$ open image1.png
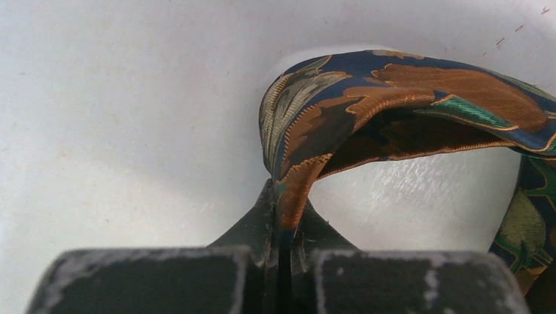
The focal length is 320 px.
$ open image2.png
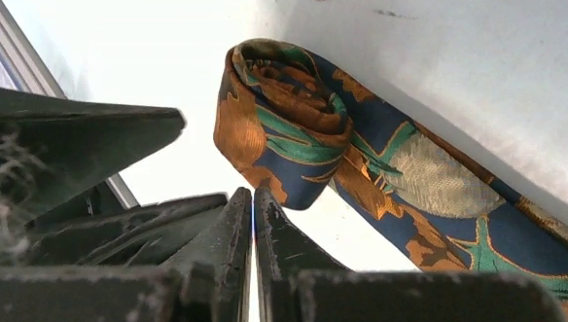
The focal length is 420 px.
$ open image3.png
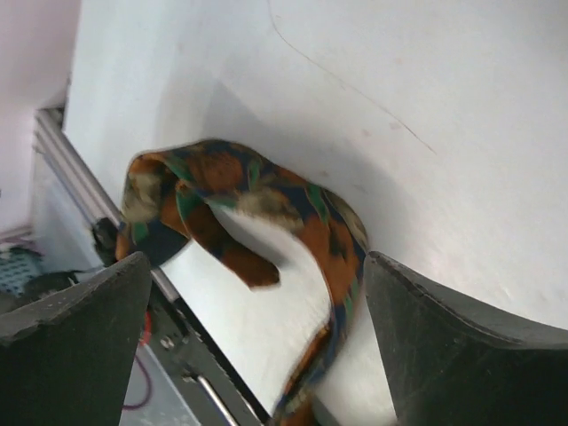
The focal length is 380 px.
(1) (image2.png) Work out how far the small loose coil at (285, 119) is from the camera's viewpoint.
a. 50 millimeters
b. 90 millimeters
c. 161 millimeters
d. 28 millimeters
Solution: c
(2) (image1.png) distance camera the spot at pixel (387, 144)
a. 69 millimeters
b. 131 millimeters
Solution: b
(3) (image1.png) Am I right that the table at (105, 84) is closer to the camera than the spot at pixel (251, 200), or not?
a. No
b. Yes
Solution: b
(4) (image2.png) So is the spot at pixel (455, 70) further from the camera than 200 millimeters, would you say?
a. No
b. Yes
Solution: a
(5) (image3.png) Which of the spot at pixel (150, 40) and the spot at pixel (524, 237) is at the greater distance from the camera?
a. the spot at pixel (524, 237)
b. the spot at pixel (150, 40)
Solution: b
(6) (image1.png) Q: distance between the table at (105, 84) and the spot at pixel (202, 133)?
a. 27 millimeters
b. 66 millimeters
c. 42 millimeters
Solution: c
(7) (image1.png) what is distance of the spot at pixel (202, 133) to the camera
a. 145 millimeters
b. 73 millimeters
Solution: a
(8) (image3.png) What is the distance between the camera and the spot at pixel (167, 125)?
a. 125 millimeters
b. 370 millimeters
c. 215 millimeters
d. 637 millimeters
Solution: b
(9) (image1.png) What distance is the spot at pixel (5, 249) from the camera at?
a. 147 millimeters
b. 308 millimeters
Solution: a
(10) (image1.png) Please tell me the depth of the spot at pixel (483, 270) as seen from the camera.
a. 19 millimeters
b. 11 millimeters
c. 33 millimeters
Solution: c
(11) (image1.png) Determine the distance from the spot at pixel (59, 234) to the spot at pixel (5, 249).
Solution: 23 millimeters
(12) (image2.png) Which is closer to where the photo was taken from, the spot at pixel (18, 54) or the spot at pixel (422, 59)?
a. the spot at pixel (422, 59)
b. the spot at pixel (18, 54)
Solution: a
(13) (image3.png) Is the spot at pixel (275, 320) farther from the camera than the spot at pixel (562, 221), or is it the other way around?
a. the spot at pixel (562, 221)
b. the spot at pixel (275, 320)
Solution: b
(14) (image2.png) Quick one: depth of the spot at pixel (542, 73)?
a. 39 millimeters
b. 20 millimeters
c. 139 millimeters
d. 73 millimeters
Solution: c
